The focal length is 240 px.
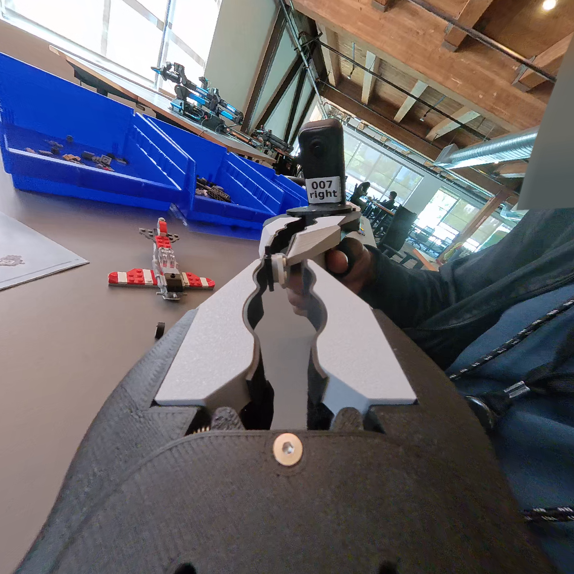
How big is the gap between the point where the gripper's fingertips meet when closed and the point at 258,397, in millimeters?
135

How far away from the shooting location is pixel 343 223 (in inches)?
7.79

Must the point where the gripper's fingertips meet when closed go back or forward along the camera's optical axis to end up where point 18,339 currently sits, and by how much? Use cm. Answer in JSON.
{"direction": "forward", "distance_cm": 1.9}

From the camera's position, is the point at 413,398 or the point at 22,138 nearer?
the point at 413,398

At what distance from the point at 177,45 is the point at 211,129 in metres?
1.981

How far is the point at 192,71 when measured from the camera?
3.451 metres

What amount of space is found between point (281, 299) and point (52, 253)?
0.272m

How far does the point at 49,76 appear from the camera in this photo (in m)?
0.424

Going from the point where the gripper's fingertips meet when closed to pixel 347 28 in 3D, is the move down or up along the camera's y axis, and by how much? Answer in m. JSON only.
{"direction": "up", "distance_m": 4.083}

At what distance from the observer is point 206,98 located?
6.625 feet

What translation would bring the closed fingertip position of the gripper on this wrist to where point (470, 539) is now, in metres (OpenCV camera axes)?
(0.030, 0.057, -0.113)

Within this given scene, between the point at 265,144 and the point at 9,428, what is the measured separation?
4.619 meters

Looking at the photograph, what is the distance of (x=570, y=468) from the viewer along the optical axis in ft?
0.515

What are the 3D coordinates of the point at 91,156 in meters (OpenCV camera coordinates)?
(-0.374, -0.250, 0.460)

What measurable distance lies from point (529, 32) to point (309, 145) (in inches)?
199.16

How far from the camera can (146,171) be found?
483mm

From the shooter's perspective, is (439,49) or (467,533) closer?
(467,533)

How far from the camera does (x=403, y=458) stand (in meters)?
0.049

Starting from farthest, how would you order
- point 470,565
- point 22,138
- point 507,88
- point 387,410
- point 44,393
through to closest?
point 507,88 > point 22,138 > point 44,393 > point 387,410 > point 470,565

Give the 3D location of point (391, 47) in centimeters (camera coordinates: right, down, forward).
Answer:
(162.7, -374.3, 376.2)

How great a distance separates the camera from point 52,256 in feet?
0.795

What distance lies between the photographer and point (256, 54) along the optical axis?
4.388 m

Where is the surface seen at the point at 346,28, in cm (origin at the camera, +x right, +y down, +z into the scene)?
(94.7, -410.2, 382.2)

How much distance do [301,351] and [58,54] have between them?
9.362 ft

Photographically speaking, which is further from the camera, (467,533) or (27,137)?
(27,137)

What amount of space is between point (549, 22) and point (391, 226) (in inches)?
122.47

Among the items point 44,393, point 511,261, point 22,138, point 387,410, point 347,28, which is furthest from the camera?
point 347,28
